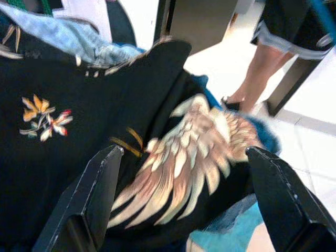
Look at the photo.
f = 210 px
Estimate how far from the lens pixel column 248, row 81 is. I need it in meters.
0.940 m
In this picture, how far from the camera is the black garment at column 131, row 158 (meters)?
0.132 m
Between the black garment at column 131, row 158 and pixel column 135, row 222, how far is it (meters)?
0.037 m
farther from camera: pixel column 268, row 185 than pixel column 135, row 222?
No
